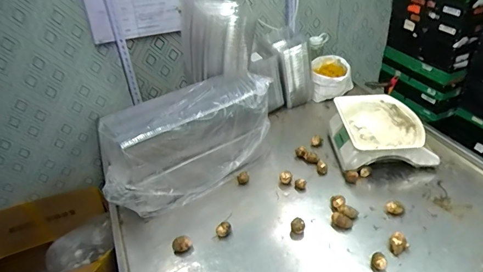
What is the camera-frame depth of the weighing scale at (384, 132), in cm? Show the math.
Opposite edges: (329, 132), (425, 132)
True span parallel to the image plane: about 31.0 cm
Apparent span = 425 - 329 = 96 px
Focal length: about 350 px
Distance from the camera = focal length * true span / apparent span = 350 * 31.0 / 96 = 113.0 cm
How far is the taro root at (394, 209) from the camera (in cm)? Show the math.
Opposite edges: (385, 208), (404, 208)
True span parallel to the image plane: about 5.2 cm
Apparent span = 404 - 385 = 19 px
Distance from the camera = focal length * true span / apparent span = 350 * 5.2 / 19 = 95.8 cm
